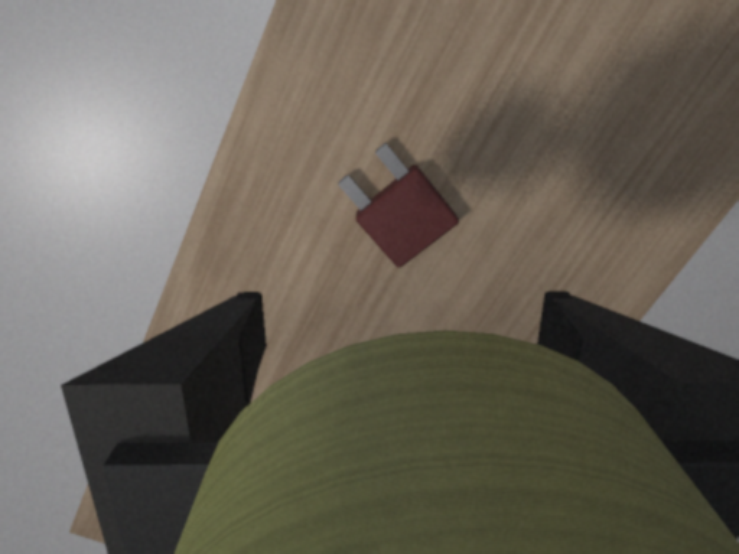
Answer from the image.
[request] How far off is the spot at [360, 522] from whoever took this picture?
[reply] ~4.1 cm
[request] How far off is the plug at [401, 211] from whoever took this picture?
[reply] ~23.6 cm
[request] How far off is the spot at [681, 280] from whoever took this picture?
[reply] ~26.7 cm
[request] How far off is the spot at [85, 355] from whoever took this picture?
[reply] ~28.1 cm
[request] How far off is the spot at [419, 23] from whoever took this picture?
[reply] ~21.7 cm
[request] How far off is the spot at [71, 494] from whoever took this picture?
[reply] ~32.1 cm
